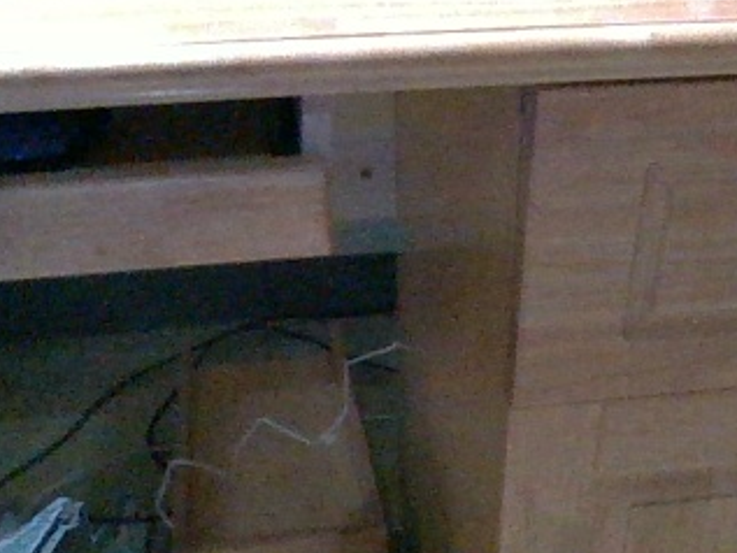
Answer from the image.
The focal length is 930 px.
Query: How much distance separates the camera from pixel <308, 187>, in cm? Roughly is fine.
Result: 45
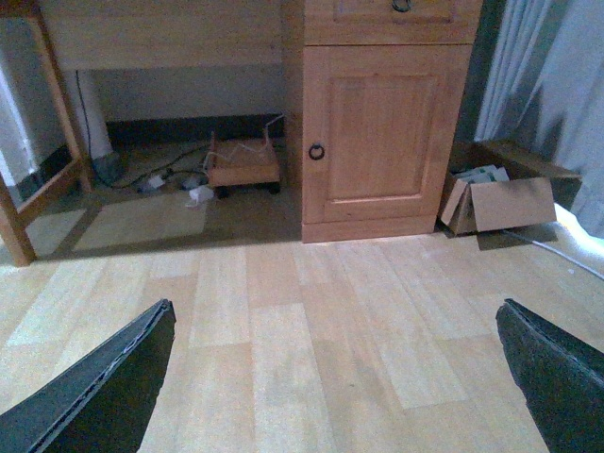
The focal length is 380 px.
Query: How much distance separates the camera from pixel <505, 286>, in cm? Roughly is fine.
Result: 92
